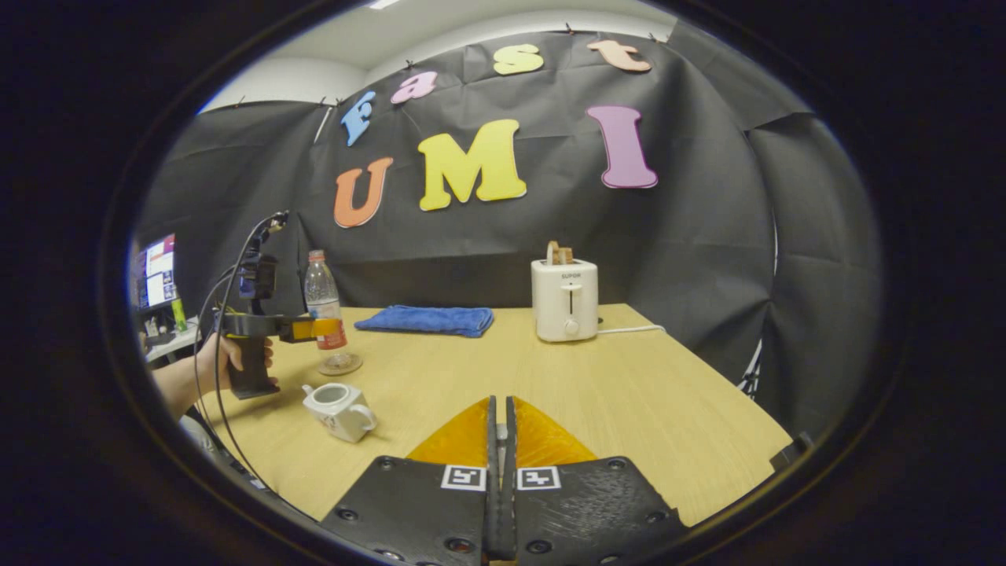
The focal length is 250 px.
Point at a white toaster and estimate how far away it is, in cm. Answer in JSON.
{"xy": [563, 281], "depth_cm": 44.3}
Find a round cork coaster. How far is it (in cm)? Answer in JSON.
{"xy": [340, 364], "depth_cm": 38.2}
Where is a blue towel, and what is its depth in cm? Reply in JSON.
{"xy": [413, 319], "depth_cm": 60.0}
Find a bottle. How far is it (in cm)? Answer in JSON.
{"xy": [319, 281], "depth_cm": 34.3}
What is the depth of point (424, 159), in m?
0.731
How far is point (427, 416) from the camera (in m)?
0.260
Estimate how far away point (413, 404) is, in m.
0.284
